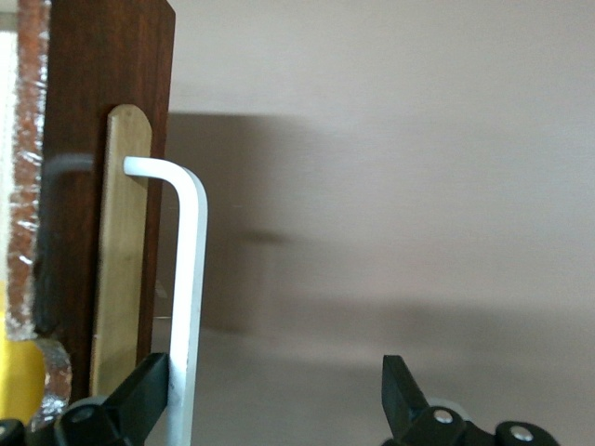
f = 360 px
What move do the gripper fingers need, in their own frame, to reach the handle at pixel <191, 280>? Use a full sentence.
In gripper coordinates, the offset from the fingertips to the handle at pixel <191, 280> is 3.3 cm to the left, 4.3 cm up and 1.9 cm back.
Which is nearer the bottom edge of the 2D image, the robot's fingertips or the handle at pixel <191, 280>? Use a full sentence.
The robot's fingertips are closer to the bottom edge than the handle at pixel <191, 280>.
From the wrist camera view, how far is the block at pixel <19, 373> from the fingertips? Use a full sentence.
The gap from the gripper tips to the block at pixel <19, 373> is around 10.5 cm.
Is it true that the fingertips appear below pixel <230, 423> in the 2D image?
No.
